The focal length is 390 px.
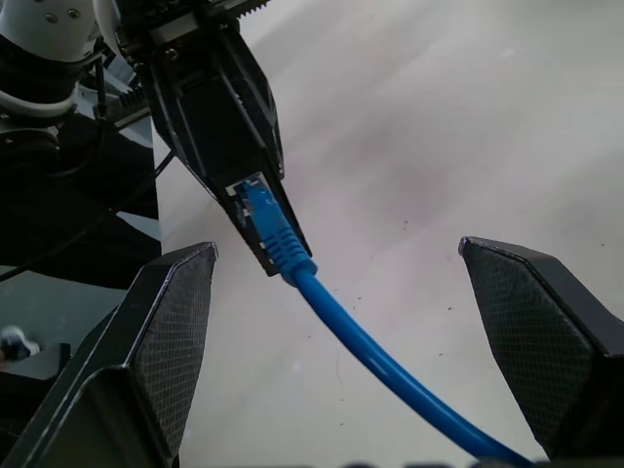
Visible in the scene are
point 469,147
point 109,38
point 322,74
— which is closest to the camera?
point 109,38

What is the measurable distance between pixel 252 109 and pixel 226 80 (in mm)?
12

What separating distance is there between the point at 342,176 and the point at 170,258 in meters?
0.17

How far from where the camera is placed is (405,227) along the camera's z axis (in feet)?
0.67

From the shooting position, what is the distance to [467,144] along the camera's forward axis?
8.08 inches

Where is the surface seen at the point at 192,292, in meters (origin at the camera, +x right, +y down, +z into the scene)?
(-0.025, 0.013, 0.083)

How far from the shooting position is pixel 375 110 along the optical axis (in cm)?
25.2

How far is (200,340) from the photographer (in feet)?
0.28

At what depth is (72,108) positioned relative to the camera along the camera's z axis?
0.805ft

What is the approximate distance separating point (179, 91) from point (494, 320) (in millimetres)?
111

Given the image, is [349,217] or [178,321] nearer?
[178,321]

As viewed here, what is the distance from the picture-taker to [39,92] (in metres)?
0.22

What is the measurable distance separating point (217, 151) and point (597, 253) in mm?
151

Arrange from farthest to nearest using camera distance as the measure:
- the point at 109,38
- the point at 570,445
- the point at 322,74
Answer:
the point at 322,74 → the point at 109,38 → the point at 570,445

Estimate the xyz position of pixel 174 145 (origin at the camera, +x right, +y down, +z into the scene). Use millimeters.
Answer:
(-41, -27, 118)

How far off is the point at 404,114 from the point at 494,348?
7.16 inches

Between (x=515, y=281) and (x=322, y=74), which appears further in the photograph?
(x=322, y=74)

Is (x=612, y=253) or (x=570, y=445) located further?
(x=612, y=253)

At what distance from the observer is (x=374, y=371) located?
0.232ft

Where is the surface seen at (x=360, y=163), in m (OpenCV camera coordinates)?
(0.033, -0.044, 0.240)

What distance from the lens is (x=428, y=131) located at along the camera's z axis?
0.22m

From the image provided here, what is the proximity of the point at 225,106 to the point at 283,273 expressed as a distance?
6.3 centimetres

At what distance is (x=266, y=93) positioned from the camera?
0.419 ft
